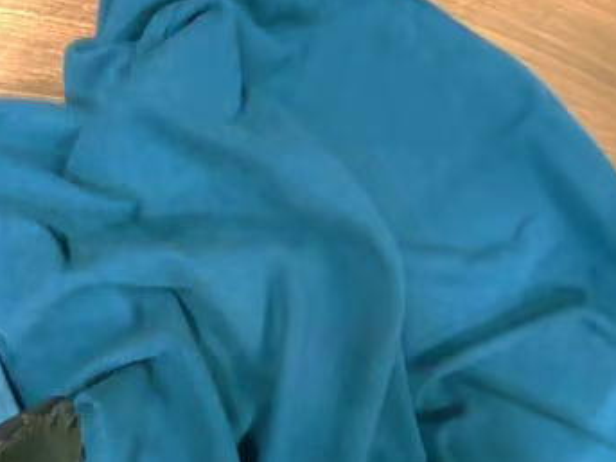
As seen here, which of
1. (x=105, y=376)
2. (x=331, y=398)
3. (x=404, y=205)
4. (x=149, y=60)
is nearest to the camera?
(x=105, y=376)

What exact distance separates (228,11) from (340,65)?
0.08 metres

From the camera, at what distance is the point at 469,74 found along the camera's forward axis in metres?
0.40

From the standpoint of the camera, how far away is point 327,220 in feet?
1.05

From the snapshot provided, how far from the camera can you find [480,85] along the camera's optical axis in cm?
40.3

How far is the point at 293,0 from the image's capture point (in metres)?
0.34

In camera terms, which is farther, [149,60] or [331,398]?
[331,398]

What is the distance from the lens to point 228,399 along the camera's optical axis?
0.961 ft

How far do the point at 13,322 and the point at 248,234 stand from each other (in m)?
0.11

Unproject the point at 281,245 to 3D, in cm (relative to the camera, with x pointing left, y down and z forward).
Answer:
(1.3, 0.7, 30.4)

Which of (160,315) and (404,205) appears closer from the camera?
(160,315)

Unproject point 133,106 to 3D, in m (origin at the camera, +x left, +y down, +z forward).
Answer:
(0.082, -0.059, 0.285)

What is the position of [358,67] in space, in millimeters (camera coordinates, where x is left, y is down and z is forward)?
(-33, -105, 371)

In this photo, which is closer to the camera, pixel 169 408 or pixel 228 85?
pixel 169 408

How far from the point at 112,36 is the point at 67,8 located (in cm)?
3.0

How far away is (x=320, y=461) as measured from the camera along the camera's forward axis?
0.32 meters

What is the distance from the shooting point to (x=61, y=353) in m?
0.28

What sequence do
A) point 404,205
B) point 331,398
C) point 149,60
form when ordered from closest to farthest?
point 149,60 → point 331,398 → point 404,205

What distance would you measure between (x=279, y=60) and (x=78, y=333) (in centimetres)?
17.9

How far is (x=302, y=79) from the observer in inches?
13.78

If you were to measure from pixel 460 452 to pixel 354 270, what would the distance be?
0.15 meters

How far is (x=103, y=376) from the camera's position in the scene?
0.27m

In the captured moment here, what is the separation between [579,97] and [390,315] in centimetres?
27.8
